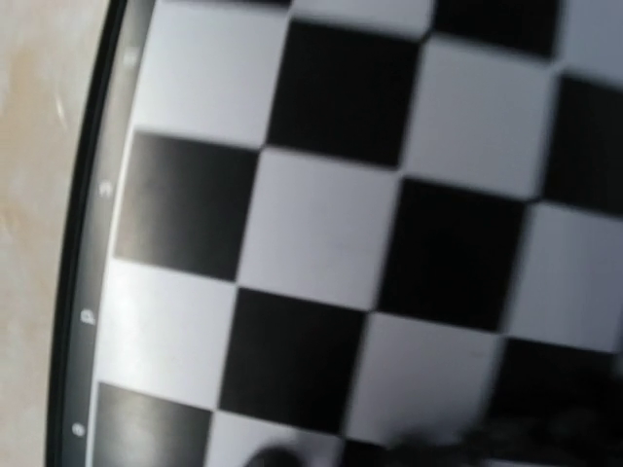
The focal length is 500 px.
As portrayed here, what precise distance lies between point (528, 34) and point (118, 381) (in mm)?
130

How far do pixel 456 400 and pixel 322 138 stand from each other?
0.069 meters

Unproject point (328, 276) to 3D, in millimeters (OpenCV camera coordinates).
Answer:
(5, 10, 112)

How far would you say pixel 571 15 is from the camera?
0.104 meters

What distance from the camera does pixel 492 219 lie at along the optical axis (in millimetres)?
109

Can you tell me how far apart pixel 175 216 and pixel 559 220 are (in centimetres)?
8.9

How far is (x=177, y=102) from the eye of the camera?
0.112 meters

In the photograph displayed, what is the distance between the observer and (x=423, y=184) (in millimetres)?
109

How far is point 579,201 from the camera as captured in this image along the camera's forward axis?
4.21 inches

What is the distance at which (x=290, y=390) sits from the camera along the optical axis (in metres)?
0.114

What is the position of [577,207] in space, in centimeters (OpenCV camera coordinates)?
(6.3, -0.6, 10.7)

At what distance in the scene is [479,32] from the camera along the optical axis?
106 millimetres

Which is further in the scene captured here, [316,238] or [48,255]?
[48,255]

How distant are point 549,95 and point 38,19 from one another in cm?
14.1

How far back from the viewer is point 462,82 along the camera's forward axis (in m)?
0.107

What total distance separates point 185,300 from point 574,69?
0.107 meters

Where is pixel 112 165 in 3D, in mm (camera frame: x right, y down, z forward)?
(-47, -16, 114)

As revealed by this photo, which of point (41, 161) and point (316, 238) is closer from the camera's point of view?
point (316, 238)

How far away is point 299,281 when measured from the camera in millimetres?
113

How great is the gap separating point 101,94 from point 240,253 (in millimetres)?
52

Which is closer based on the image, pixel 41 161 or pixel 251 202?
pixel 251 202
